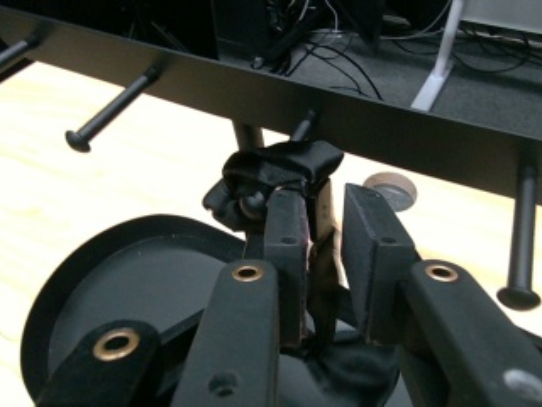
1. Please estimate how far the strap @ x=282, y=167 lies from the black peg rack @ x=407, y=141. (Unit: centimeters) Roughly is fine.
4 cm.
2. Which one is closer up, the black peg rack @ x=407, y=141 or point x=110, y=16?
The black peg rack @ x=407, y=141.
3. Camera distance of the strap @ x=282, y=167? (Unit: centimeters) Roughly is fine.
10 cm.
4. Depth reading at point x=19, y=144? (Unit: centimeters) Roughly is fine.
44 cm.
